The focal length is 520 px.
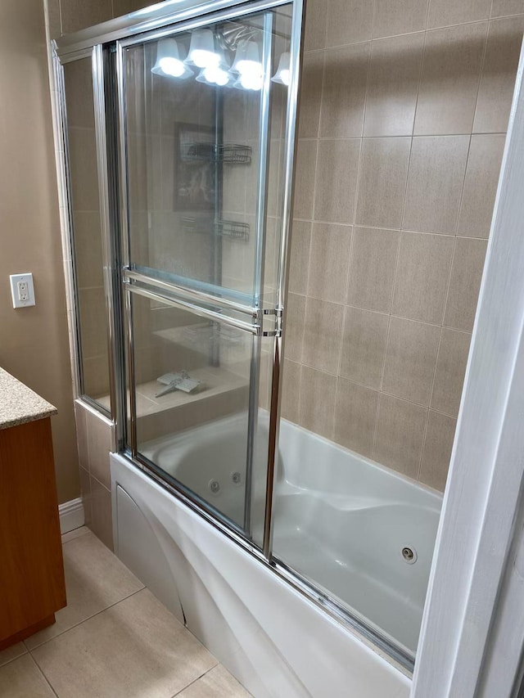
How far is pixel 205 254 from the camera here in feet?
5.22

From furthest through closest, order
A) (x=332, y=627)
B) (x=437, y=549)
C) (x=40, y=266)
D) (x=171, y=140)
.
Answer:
(x=40, y=266)
(x=171, y=140)
(x=332, y=627)
(x=437, y=549)

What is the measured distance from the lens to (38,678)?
170 cm

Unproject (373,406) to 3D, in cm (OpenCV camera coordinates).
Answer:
(42, 22, 198)

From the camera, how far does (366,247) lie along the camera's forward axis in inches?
73.4

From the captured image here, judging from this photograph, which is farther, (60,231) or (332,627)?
(60,231)

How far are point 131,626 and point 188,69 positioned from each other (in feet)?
6.17

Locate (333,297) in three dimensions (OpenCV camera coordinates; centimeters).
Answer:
(28, -20, 201)

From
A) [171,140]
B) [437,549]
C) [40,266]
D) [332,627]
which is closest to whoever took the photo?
[437,549]

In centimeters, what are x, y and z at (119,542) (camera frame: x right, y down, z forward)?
(-60, 81, 218)

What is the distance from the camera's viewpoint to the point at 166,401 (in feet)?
6.38

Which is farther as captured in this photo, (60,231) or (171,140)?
(60,231)

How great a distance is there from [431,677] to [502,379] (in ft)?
1.14

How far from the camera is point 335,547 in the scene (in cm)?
203

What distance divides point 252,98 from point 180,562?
1.50 meters

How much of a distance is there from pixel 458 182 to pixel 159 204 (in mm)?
947

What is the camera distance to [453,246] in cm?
163

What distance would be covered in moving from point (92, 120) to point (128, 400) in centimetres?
102

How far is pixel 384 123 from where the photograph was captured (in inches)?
68.1

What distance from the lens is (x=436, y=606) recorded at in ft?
1.72

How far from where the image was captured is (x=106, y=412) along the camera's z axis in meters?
2.11

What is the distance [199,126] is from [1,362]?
46.8 inches

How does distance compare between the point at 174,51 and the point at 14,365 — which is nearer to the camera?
the point at 174,51
